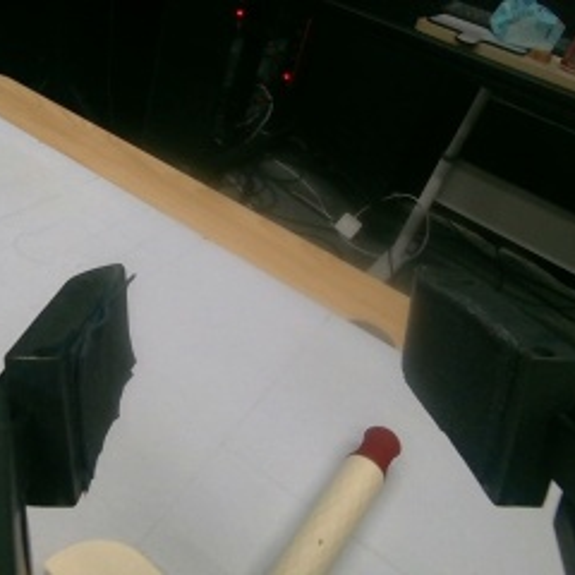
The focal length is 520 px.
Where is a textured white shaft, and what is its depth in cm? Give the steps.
Location: (317, 545)
Edges: (311, 510), (349, 536)
Size in the image = √((349 − 311)² + (536 − 510)²) = 46 px
True size ≈ 2.1 cm
Distance from the camera = focal length × true size ÷ size in the image = 520 × 2.1 ÷ 46 = 23.7 cm
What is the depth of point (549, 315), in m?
1.660
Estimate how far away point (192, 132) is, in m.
1.600
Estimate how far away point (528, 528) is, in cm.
29.1
